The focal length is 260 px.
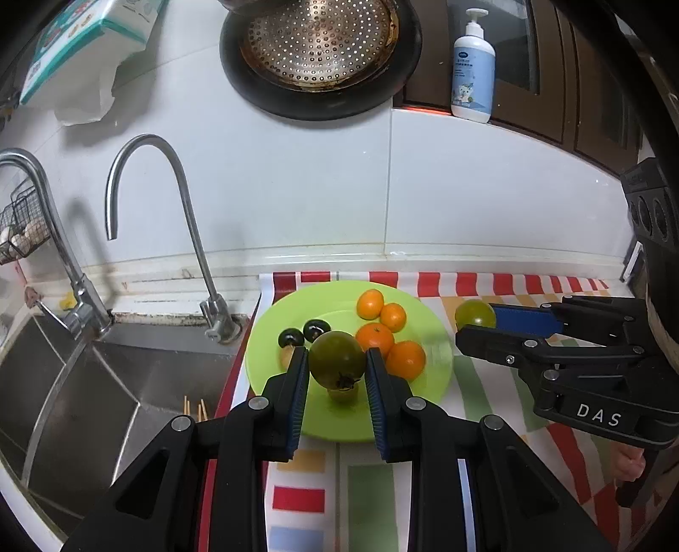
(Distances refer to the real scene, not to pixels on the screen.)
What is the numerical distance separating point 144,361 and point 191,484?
0.329 meters

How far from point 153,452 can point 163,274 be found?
0.391 metres

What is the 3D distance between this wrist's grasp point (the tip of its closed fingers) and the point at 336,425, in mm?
103

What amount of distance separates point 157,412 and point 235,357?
0.124 metres

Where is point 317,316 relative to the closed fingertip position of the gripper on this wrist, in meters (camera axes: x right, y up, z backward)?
(-0.023, 0.000, -0.185)

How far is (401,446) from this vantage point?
6.5 cm

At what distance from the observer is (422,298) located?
0.353 metres

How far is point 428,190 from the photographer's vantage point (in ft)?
1.020

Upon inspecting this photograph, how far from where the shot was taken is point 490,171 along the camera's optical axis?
28.9cm

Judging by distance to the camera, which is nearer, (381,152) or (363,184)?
(381,152)

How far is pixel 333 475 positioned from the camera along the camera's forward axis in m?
0.172

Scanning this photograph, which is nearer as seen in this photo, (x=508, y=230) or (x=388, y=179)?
(x=388, y=179)

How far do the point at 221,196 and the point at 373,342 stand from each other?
10.37 inches

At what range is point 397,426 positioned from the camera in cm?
7.2

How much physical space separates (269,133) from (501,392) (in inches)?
15.43

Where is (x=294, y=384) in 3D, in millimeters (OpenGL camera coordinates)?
(-16, -36, -92)

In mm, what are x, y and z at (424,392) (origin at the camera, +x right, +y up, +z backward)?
(81, -97, -217)

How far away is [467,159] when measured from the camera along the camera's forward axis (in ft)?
0.926

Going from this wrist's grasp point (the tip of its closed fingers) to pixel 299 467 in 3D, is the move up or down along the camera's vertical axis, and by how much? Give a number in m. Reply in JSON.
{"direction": "down", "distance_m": 0.113}

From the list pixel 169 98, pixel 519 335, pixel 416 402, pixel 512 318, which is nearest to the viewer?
pixel 416 402

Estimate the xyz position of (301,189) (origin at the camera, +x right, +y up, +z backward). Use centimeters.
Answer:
(-4.4, 12.4, -30.9)

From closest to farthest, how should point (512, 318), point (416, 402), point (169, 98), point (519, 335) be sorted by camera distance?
point (416, 402), point (519, 335), point (512, 318), point (169, 98)

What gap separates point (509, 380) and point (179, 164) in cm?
40.3

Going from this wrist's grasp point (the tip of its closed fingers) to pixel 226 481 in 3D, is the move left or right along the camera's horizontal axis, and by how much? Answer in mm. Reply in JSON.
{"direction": "left", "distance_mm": 26}

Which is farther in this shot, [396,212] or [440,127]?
[396,212]

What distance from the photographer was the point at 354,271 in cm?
36.2

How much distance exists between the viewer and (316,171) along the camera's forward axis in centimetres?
29.6
